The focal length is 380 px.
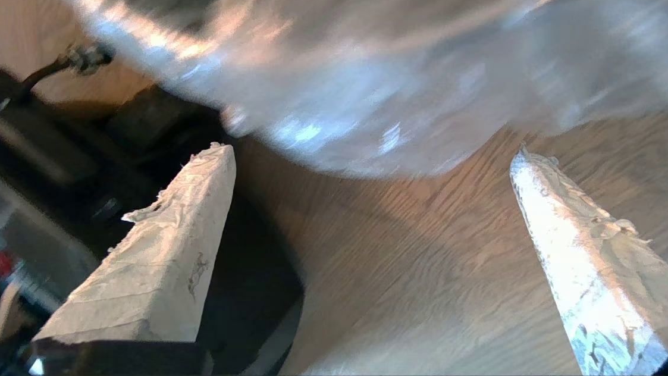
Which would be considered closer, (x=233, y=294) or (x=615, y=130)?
(x=615, y=130)

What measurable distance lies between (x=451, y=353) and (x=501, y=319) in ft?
0.305

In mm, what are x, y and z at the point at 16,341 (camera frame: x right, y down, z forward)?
(-433, 210, 531)

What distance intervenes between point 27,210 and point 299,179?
278 mm

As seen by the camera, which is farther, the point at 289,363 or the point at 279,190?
the point at 289,363

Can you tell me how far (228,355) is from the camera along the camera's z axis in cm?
37.1

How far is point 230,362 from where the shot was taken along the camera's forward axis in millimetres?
372

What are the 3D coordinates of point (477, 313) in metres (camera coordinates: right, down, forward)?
(0.170, 0.149, 0.450)

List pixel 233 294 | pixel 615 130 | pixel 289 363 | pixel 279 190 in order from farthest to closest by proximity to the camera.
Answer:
pixel 289 363 > pixel 279 190 > pixel 233 294 > pixel 615 130

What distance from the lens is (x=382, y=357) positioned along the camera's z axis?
55.7 cm

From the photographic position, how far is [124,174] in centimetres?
34.1

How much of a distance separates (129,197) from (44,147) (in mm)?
77

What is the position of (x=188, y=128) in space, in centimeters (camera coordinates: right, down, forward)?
(-17.1, -7.0, 45.2)

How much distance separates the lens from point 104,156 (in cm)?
34.4

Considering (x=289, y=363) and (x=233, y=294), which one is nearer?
(x=233, y=294)

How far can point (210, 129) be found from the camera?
1.602 feet

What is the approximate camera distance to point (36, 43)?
62.5cm

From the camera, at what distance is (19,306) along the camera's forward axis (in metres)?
0.522

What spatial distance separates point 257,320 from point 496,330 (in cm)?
27.7

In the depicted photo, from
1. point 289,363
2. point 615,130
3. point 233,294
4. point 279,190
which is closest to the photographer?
point 615,130

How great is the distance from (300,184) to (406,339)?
256mm

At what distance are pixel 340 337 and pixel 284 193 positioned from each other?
0.243 metres

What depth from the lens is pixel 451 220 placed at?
416mm
